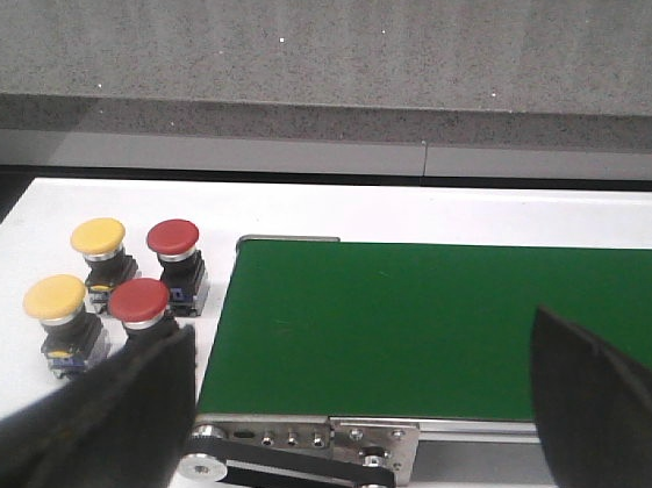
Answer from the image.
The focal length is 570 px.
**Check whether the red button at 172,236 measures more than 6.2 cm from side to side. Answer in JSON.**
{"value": false}

